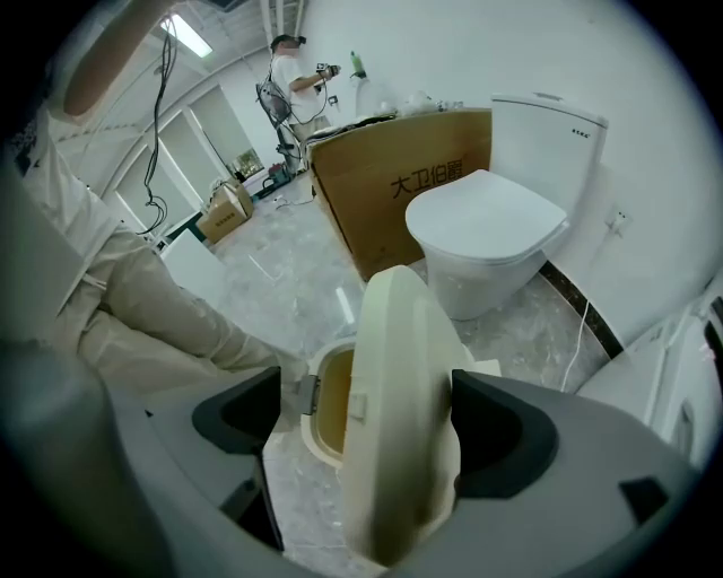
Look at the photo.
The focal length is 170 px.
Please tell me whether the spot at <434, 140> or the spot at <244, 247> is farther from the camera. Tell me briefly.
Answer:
That's the spot at <244, 247>.
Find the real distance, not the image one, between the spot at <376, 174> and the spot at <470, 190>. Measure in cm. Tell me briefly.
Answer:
About 29.9 cm.
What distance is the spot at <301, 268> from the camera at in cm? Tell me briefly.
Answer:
108.9 cm, roughly.
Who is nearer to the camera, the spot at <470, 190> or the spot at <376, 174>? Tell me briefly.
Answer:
That's the spot at <470, 190>.
